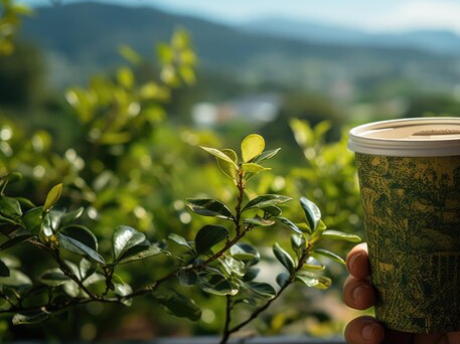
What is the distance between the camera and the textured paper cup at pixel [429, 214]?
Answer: approx. 19.9 inches
